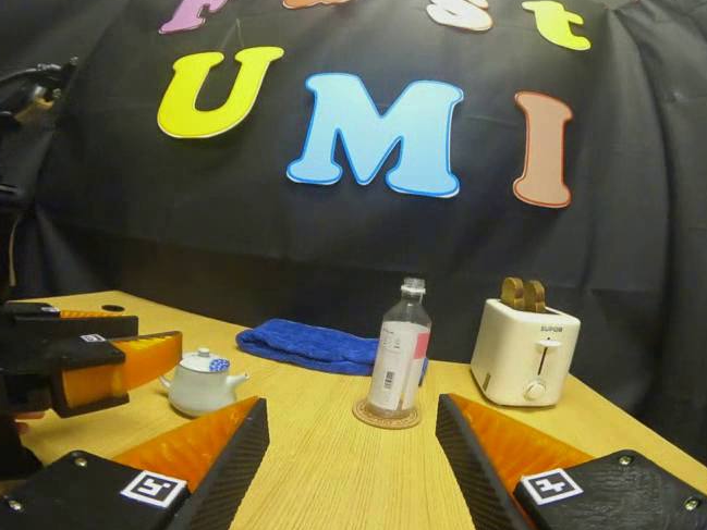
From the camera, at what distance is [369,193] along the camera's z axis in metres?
0.68

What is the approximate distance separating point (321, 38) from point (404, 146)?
17.26 inches

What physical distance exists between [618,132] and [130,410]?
114.1 cm

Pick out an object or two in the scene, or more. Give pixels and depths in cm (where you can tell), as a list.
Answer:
- counter (328, 518)
- bottle (401, 347): 37.3 cm
- toaster (526, 353): 42.1 cm
- teapot (200, 383): 30.8 cm
- towel (308, 345): 56.1 cm

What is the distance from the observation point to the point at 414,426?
0.37m

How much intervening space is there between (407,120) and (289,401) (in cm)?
64.5

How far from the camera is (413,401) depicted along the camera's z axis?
388 mm

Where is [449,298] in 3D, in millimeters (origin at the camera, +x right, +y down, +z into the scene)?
(193, 78, 672)

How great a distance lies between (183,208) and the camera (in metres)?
0.71

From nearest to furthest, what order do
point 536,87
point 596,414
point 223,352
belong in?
point 596,414 → point 223,352 → point 536,87

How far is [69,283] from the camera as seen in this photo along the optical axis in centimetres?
67.0

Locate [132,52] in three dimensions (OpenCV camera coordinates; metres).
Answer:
(-0.727, -0.781, 0.741)

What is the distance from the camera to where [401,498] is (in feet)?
0.75

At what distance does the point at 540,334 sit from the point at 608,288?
393mm

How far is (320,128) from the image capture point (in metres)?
0.68

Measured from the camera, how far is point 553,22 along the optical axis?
663 millimetres

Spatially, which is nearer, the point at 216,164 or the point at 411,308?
the point at 411,308
